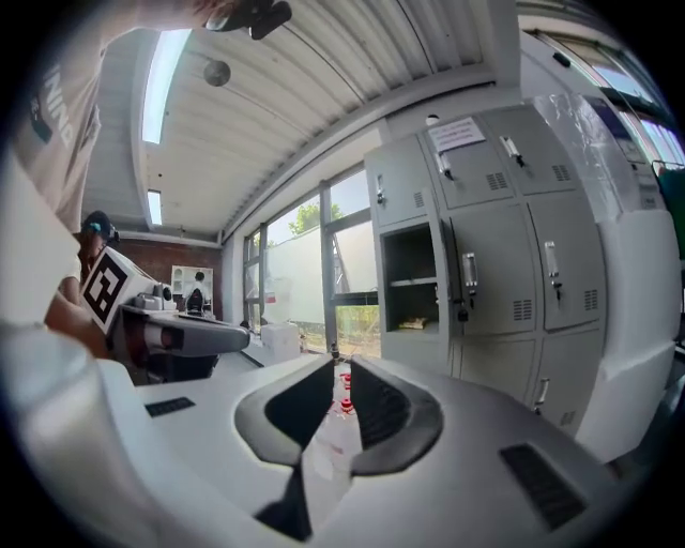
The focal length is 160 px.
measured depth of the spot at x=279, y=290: 1.498 metres
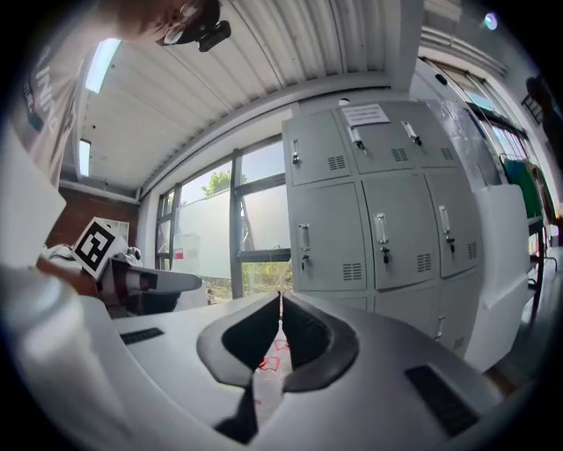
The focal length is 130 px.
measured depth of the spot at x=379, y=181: 0.447 metres
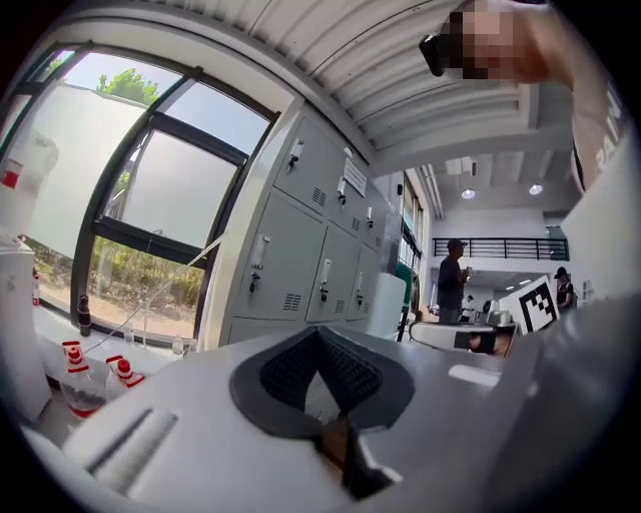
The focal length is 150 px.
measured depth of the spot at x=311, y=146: 0.595 metres
